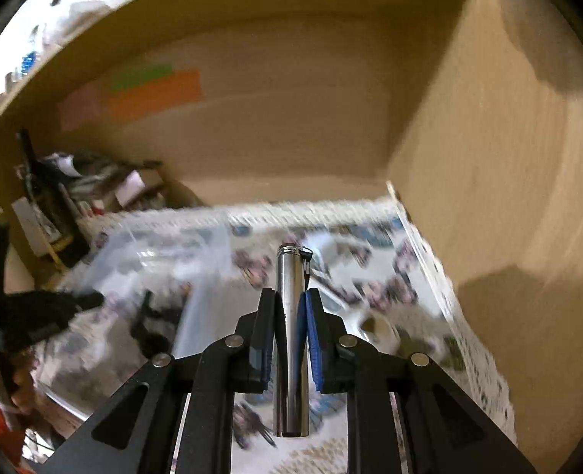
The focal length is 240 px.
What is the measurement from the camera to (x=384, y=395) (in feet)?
0.171

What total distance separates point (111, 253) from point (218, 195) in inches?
9.31

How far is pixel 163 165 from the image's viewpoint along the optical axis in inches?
15.74

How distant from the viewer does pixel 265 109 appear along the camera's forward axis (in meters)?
0.348

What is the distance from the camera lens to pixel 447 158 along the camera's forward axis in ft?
0.676

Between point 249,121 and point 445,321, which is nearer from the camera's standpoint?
point 445,321

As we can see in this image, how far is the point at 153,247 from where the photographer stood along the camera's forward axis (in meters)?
0.335

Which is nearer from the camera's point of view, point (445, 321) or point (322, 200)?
point (445, 321)

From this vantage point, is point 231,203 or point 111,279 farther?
point 231,203

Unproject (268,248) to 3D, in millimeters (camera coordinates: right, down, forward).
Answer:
(-32, 16, 331)

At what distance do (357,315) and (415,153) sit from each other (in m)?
0.230

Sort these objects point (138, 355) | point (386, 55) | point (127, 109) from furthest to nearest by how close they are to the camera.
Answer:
1. point (127, 109)
2. point (386, 55)
3. point (138, 355)

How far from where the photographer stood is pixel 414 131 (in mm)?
270

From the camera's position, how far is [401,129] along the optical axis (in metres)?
0.309

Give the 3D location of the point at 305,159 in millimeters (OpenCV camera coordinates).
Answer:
(25, -138, 403)

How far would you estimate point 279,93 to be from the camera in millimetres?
332

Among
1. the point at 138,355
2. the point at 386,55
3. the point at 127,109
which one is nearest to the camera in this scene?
the point at 138,355

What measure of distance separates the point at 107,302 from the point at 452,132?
47.5 centimetres

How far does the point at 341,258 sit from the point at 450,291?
0.492 ft

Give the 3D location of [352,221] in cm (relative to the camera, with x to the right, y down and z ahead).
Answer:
(9.5, -2.4, 35.8)

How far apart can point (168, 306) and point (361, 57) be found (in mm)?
458

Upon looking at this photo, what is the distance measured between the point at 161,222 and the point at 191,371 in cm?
35.2

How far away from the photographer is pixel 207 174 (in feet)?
1.372
